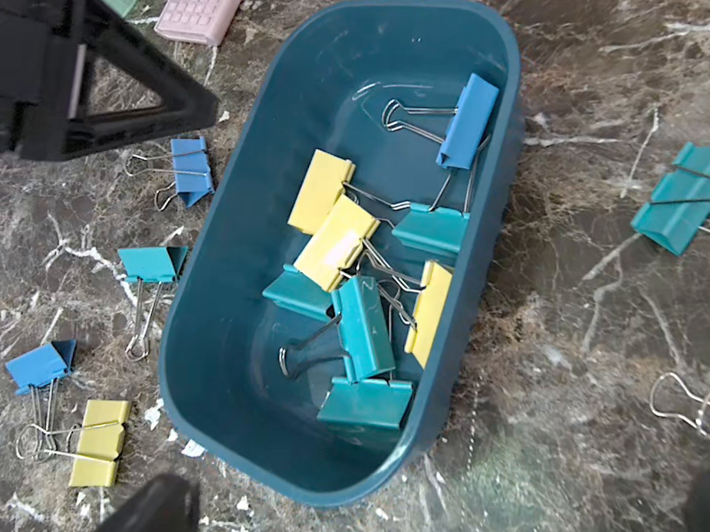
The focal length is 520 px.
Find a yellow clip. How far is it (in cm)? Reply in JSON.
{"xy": [328, 172], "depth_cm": 34.0}
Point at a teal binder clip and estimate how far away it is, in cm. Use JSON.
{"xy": [293, 290], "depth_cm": 32.3}
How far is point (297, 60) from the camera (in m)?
0.33
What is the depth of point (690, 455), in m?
0.23
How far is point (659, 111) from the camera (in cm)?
28.7
